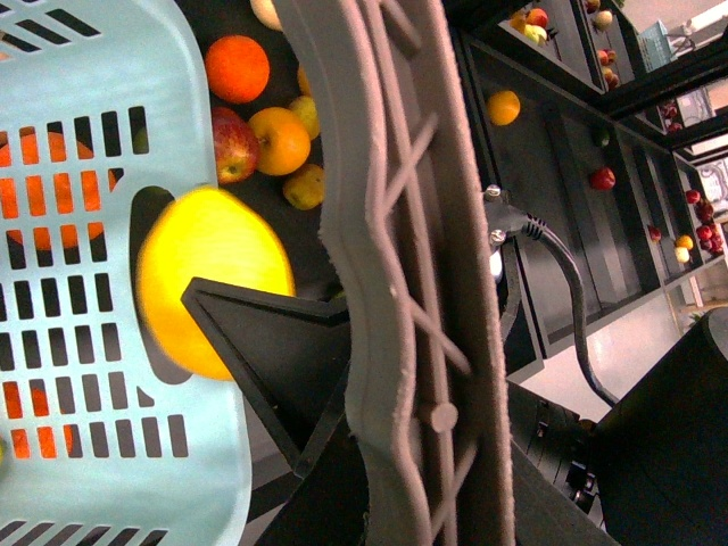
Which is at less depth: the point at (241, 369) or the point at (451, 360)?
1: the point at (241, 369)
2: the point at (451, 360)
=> 2
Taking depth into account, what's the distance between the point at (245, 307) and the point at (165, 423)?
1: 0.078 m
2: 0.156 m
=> 2
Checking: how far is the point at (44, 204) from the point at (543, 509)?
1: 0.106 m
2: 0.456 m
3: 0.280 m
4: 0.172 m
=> 3
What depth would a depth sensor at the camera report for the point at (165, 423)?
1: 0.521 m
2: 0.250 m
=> 2
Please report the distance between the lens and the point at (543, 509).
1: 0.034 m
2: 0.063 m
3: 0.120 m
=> 2
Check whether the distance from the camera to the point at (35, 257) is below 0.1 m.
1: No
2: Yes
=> 1
